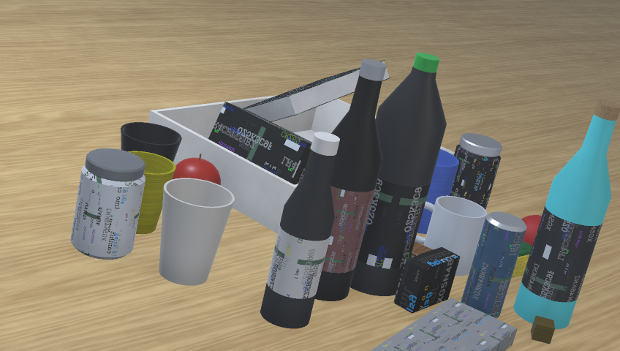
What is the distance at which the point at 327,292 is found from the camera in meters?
1.427

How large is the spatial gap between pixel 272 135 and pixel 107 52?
68.6 cm

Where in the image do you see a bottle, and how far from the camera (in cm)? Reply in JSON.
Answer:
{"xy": [302, 240], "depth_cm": 130.4}

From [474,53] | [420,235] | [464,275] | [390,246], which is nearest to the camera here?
[390,246]

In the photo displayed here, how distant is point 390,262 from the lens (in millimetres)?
1462

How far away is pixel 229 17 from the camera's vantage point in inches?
107.07

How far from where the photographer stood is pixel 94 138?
1.782 meters

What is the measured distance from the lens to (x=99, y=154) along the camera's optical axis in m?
1.395

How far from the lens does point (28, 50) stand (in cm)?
213.4

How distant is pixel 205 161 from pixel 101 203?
263mm

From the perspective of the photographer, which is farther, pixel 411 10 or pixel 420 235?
pixel 411 10

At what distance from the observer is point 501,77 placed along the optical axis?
9.021 feet

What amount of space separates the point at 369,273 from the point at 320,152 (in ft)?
0.809

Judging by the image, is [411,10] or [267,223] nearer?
[267,223]

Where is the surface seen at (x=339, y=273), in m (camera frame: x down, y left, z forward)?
(0.122, -0.037, 1.421)

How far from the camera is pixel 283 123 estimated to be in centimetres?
197.9

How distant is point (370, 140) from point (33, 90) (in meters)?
0.781

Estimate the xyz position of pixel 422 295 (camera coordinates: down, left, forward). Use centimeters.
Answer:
(15.2, -14.3, 145.3)
